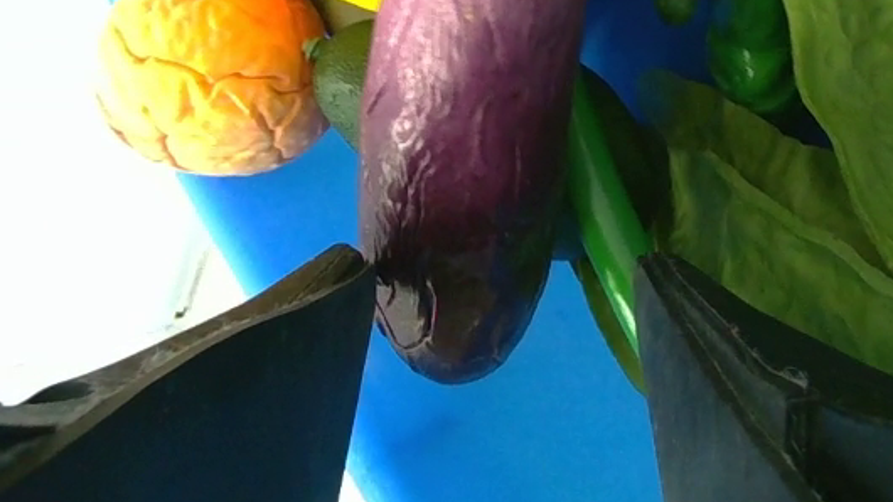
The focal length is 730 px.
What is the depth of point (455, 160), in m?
0.114
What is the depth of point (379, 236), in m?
0.125
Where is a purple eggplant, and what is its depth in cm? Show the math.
Position in the image: (472, 71)
Edge pixels: (371, 56), (573, 83)
Apparent size = sqrt((573 - 371)^2 + (83 - 56)^2) = 204 px
Physical size: about 3.2 cm
Depth = focal length * physical size / apparent size = 730 * 3.2 / 204 = 11.5 cm
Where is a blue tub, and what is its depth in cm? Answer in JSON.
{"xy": [501, 464], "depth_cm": 16.8}
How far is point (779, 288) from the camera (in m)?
0.135
